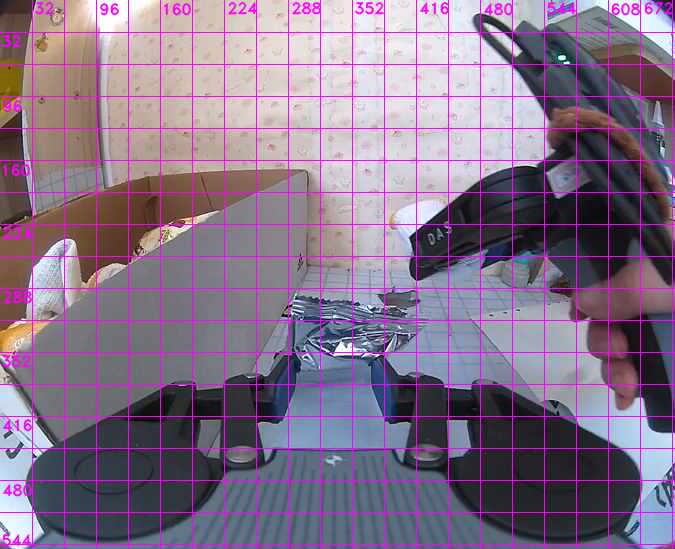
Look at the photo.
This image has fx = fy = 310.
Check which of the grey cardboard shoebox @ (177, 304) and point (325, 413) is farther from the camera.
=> Point (325, 413).
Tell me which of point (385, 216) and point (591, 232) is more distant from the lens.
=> Point (385, 216).
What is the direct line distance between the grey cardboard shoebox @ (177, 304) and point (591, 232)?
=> Approx. 175 millimetres.
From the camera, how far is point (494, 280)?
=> Approx. 356 millimetres.
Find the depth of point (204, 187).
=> Approx. 338 millimetres.
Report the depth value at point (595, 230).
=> Approx. 91 millimetres.
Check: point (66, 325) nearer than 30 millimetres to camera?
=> No.
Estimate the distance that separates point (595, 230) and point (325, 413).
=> Approx. 178 millimetres.
